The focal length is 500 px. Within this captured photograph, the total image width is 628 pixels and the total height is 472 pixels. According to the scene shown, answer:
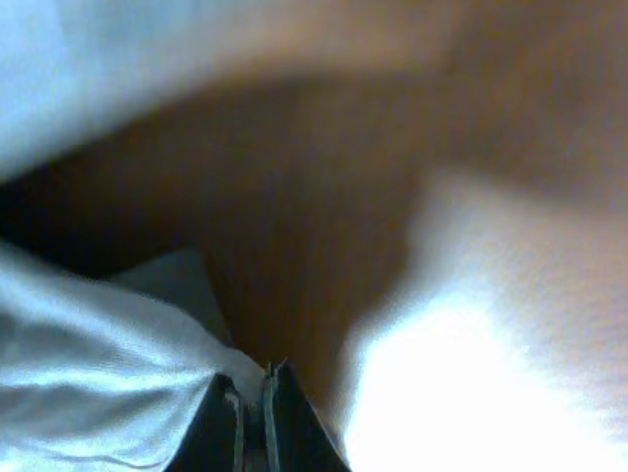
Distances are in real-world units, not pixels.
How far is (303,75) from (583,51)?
74 mm

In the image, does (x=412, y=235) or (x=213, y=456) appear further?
(x=412, y=235)

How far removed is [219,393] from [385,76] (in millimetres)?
107

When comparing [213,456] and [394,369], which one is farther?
[394,369]

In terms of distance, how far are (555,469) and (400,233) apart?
83mm

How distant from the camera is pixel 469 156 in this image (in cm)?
14.7

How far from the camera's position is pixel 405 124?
15.0cm

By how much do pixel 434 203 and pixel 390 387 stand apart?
61mm

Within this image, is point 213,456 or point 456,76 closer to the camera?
point 213,456

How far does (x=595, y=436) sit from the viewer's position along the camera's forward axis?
0.152 metres

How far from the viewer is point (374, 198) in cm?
15.6

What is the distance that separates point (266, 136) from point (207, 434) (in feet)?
0.363

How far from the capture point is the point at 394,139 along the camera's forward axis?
151 millimetres

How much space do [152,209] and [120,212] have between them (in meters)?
0.011

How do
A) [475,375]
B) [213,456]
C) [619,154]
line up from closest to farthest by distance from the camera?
[213,456]
[619,154]
[475,375]

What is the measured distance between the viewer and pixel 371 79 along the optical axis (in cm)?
14.9

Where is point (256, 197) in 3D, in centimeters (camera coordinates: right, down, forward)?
(-2.0, -1.3, 16.4)

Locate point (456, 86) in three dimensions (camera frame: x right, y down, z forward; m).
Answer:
(0.040, -0.042, 0.144)

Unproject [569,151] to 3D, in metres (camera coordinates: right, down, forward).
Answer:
(0.067, -0.023, 0.140)

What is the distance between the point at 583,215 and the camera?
14.2cm

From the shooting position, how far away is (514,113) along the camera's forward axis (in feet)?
0.464

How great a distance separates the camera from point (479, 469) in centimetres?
16.5

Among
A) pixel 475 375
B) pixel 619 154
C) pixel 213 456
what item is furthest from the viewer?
pixel 475 375
